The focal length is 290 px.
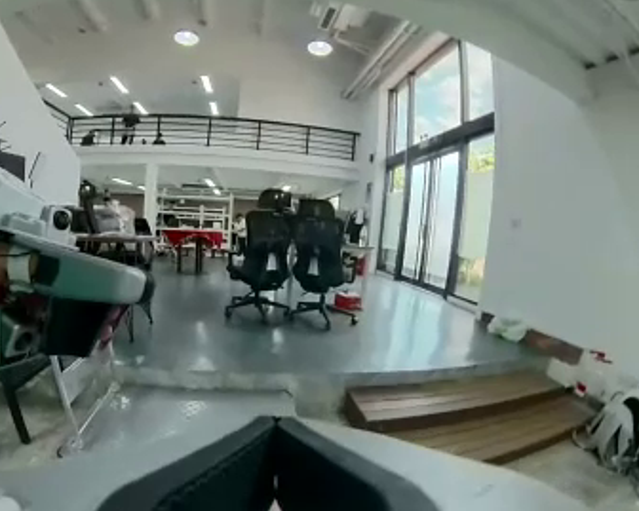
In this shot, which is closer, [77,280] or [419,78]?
[77,280]

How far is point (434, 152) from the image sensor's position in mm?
5005

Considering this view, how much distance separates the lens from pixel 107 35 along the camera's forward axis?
501.0 centimetres

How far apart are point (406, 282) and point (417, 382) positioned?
410.8 cm

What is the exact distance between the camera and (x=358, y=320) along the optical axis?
3.01 m

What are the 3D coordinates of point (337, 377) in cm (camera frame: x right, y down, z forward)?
(12.9, 78.5, 176.0)

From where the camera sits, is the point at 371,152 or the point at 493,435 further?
the point at 371,152

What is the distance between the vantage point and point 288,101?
7107 mm

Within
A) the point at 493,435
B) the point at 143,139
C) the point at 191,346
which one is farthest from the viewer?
the point at 143,139

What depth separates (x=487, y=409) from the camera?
1.65m

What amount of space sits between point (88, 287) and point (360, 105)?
8653 mm

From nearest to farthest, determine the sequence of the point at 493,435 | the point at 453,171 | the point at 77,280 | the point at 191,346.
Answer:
the point at 77,280, the point at 493,435, the point at 191,346, the point at 453,171

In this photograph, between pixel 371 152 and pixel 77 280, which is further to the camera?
pixel 371 152

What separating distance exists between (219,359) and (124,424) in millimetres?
743

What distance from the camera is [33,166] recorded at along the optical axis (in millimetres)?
2756

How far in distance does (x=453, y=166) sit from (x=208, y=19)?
6479 mm

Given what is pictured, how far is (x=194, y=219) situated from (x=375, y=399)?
6.87 meters

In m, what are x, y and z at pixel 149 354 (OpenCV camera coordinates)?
(-1.129, 0.660, 1.634)

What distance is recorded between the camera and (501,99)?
10.375 feet

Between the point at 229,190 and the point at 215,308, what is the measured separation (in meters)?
5.62

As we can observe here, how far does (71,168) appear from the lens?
404.1cm

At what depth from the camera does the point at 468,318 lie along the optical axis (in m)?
3.52

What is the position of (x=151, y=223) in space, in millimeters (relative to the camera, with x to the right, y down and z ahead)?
(-4180, -862, 6384)
